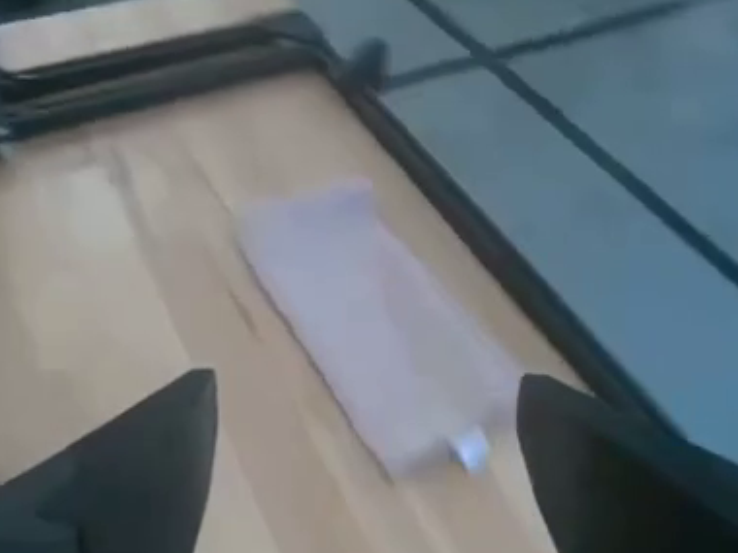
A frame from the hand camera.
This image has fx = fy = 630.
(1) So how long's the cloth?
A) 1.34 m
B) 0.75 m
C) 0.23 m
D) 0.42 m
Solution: C
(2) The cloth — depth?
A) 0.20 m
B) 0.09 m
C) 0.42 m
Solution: C
